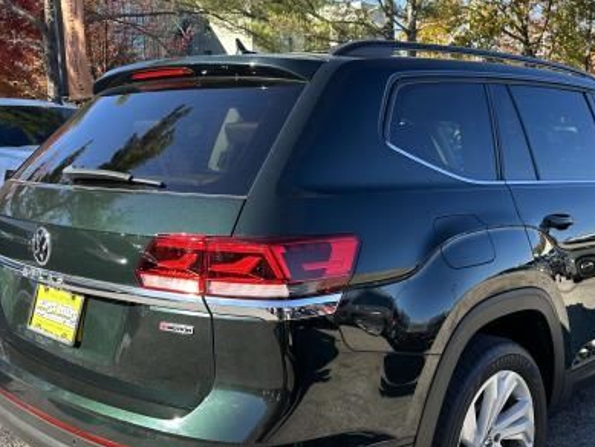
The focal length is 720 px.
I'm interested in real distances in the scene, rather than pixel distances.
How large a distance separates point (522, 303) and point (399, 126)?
0.80 meters

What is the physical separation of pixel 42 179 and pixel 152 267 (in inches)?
34.1

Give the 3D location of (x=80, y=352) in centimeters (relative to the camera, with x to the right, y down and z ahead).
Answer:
(-68, 41, 233)

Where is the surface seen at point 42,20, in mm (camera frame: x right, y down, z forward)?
(-5502, -4372, 16545)

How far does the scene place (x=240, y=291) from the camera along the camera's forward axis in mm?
1952

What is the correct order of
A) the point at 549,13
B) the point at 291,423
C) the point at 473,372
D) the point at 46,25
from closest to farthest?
the point at 291,423 < the point at 473,372 < the point at 46,25 < the point at 549,13

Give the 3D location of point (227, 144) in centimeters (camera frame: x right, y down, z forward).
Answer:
(-21, -24, 227)

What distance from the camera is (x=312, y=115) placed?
220 cm

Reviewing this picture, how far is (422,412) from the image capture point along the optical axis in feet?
7.17

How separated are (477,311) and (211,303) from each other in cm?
93

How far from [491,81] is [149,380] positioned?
1830 millimetres

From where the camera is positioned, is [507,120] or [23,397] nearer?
[23,397]

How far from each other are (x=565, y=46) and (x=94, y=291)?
2695 cm

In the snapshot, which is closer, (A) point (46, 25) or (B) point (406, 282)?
(B) point (406, 282)

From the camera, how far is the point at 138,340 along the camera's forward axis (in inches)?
84.2

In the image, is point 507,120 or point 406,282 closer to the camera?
point 406,282

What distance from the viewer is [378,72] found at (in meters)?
2.46

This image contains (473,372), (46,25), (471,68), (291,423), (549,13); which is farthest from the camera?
(549,13)

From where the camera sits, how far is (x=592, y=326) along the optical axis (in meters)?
3.13

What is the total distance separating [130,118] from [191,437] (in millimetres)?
1226

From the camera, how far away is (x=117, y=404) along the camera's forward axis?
7.22 feet

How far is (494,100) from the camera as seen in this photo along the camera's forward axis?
2.96 meters

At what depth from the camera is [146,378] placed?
2133mm
